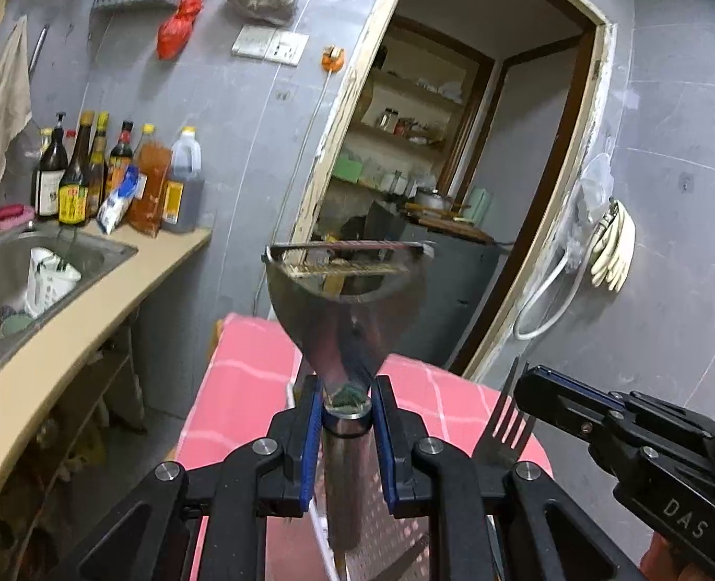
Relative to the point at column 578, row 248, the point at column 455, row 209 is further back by 77.7 cm.
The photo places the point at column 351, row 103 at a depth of 69.9 cm.
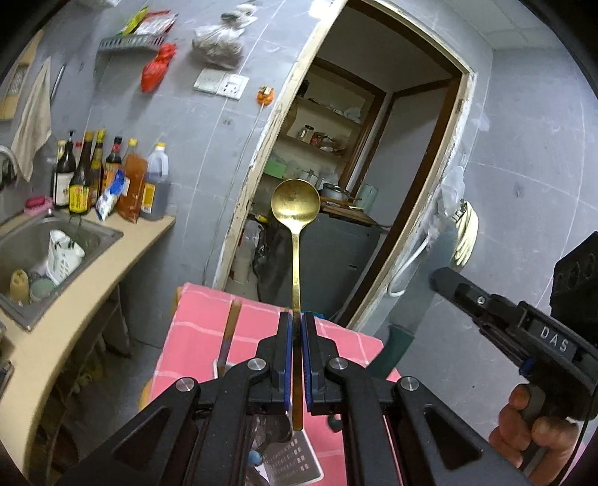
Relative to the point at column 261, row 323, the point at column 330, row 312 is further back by 111.8 cm.
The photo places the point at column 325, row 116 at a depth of 183.7 cm.
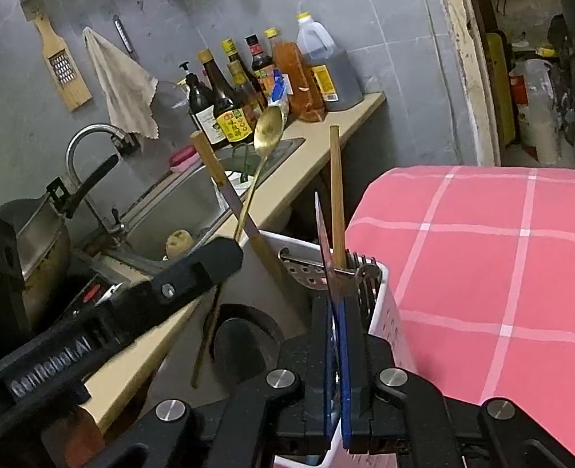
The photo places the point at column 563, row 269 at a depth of 24.0 cm.
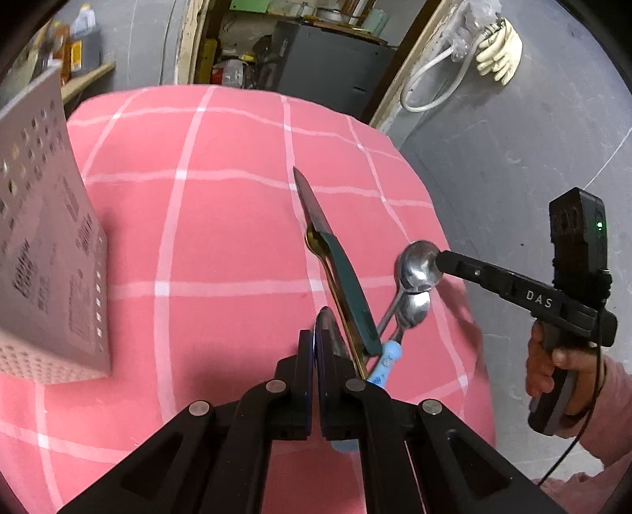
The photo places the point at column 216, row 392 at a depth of 11.4 cm.
